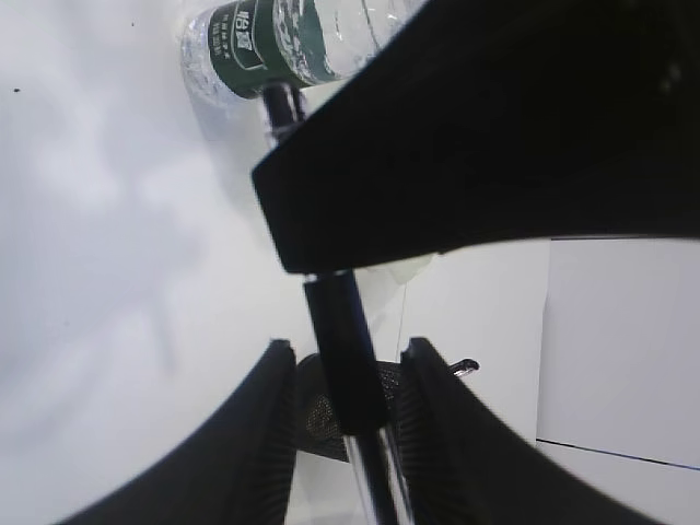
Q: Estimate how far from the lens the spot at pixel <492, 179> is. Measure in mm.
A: about 75 millimetres
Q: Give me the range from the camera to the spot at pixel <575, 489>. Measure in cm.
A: about 6.6 centimetres
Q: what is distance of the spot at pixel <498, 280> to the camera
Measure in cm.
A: about 87.2 centimetres
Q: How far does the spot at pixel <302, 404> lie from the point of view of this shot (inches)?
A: about 16.6 inches
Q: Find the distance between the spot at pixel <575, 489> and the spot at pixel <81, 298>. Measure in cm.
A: about 28.3 centimetres
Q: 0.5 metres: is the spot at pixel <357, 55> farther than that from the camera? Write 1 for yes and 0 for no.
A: 0
